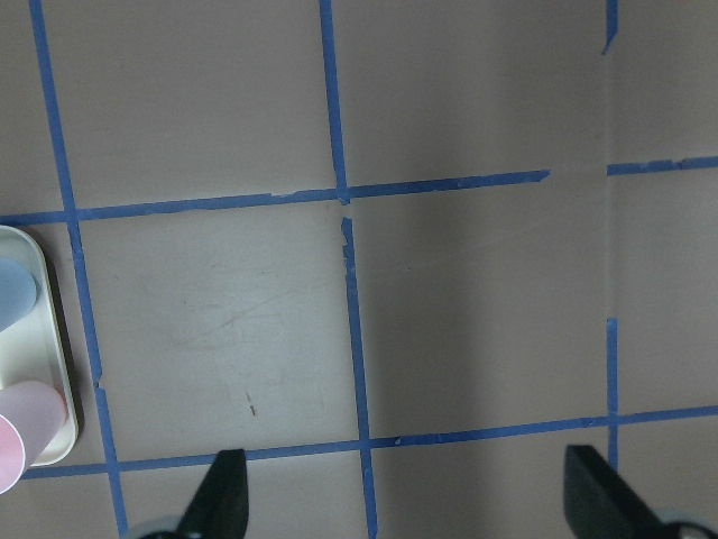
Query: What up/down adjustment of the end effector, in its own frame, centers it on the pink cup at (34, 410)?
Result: down 89 mm
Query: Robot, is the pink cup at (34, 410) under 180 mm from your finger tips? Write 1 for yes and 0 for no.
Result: 0
